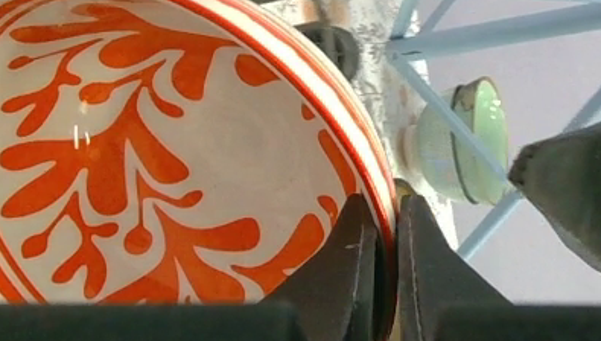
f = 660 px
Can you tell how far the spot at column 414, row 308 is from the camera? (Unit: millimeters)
Approximately 83 mm.

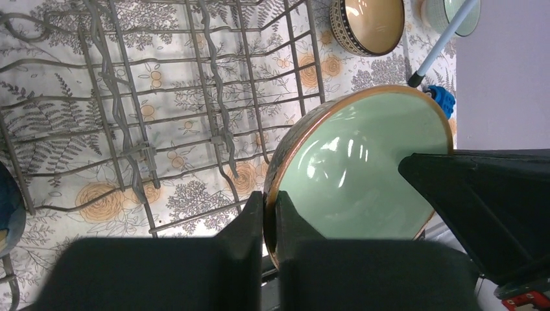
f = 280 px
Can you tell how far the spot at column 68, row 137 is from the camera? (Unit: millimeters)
Approximately 248 mm.

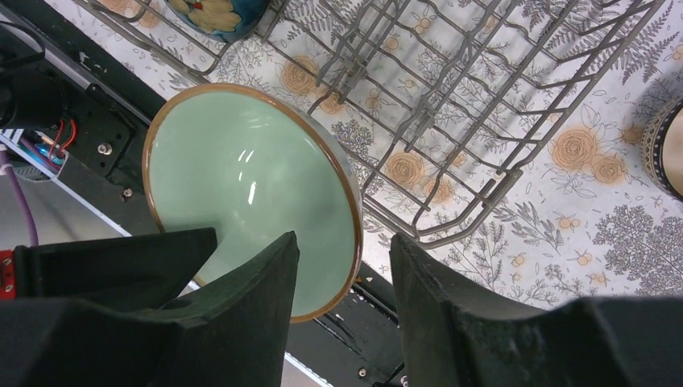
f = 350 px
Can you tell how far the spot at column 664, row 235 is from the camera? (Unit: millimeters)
Approximately 360 mm.

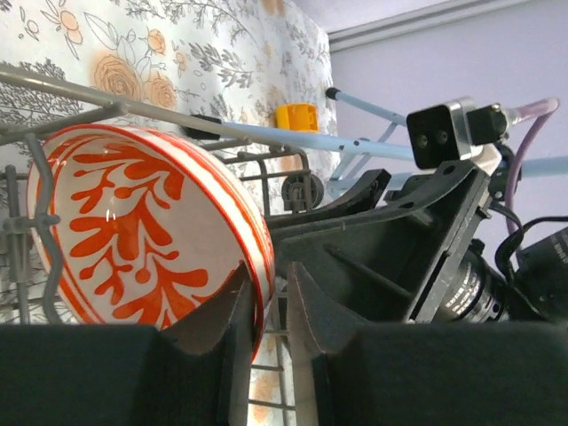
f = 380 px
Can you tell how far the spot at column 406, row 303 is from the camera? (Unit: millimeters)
Approximately 182 mm.

